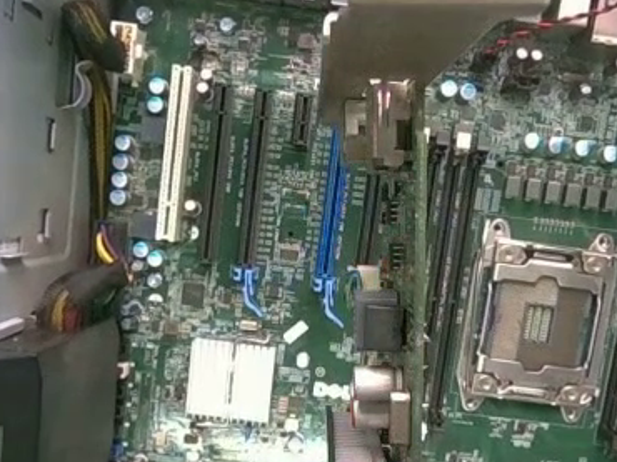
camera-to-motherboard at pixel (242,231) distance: 13in
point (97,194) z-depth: 13in
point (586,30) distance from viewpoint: 13in
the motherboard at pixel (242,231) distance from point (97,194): 3in
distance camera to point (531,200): 13in
